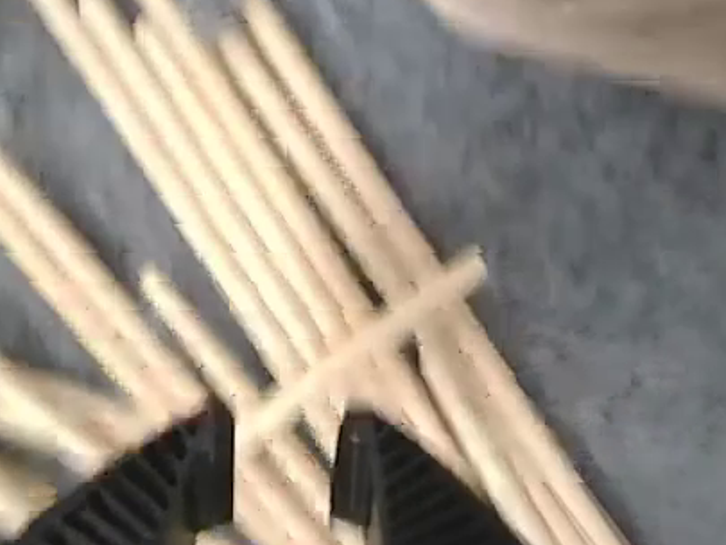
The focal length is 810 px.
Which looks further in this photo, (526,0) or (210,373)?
(210,373)

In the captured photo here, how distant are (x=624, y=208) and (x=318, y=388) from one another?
0.067m

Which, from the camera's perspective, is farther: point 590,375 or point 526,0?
point 590,375

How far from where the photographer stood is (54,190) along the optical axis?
0.509ft

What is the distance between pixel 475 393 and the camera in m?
0.157

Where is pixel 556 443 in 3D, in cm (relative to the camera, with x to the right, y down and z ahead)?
(3.7, 3.3, 15.8)

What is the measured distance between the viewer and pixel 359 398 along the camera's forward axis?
0.508 ft

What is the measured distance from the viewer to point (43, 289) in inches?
6.05

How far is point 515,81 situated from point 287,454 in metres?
0.083

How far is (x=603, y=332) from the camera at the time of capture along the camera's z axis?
0.525ft

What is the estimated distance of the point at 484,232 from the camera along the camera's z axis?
157 millimetres

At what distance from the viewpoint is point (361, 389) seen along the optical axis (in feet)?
0.507

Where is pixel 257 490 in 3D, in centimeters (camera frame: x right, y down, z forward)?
(-2.1, 4.4, 16.0)

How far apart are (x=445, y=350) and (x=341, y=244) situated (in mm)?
28

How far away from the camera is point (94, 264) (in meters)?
0.154

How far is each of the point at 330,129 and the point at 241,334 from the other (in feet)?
0.145

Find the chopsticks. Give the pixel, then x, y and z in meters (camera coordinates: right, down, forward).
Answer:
[253, 248], at (-0.021, -0.005, 0.152)
